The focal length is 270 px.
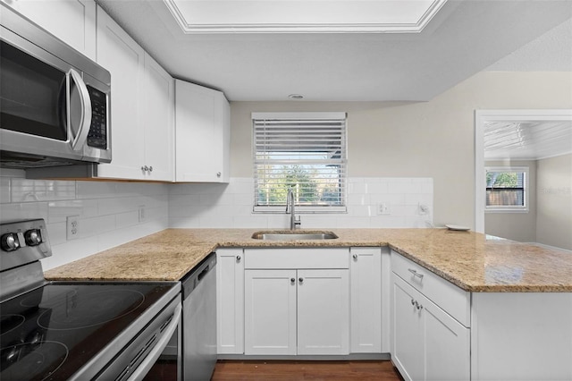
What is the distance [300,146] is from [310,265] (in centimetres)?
122

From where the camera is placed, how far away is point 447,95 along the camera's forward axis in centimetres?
270

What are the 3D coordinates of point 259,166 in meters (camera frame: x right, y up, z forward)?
(-0.26, 0.24, 2.73)

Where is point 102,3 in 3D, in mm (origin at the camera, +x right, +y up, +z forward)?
(-855, 871, 1267)

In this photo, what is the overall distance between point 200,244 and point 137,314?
39.3 inches

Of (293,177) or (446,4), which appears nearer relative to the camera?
(446,4)

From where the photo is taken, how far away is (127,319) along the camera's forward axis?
871 millimetres

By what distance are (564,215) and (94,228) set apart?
13.0ft

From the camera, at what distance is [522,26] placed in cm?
146

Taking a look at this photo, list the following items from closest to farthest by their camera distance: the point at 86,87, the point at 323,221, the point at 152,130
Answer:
the point at 86,87, the point at 152,130, the point at 323,221

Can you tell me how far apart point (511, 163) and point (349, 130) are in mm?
1633

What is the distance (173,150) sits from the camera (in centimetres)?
210

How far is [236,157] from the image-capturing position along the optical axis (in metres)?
2.70

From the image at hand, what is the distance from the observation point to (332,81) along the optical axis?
2174mm

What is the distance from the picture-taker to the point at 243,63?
6.10 feet

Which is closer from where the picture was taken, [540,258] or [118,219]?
[540,258]

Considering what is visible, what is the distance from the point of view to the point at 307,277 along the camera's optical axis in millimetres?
2010

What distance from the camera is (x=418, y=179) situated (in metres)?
2.70

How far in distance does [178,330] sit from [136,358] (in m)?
0.41

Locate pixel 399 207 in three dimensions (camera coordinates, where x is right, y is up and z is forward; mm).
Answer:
(1114, -172, 2682)

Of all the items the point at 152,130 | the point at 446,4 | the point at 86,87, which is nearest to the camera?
the point at 86,87

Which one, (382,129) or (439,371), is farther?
(382,129)

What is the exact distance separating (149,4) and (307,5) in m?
0.80
